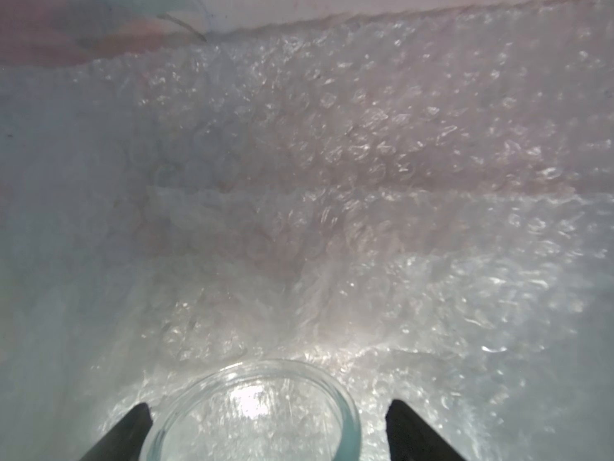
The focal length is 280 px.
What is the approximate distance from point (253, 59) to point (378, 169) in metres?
0.060

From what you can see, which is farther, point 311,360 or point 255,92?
point 311,360

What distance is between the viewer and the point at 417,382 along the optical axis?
0.436 feet

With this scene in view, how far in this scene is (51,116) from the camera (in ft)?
0.304

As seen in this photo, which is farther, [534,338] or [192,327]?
[534,338]

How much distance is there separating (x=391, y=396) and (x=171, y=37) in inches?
6.49

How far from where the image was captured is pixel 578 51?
119 mm

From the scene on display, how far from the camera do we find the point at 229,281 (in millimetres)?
113

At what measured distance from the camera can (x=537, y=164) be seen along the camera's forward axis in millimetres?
124

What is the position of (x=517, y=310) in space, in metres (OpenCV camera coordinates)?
(0.090, 0.033, 0.134)

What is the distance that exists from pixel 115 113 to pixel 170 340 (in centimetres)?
8.8

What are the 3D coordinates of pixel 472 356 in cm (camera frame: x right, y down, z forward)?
(7.3, 5.4, 13.5)

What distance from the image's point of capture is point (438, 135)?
0.116 m

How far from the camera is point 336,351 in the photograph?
0.125 m

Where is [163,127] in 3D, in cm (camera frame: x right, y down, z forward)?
(-5.4, -3.6, 10.0)

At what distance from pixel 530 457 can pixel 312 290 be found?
13.9cm

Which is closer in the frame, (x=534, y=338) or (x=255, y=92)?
(x=255, y=92)

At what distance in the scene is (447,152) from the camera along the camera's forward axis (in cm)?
11.8

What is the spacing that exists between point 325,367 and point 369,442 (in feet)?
0.142

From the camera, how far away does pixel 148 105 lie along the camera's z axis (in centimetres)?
9.8

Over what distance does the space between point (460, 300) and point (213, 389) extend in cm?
11.5
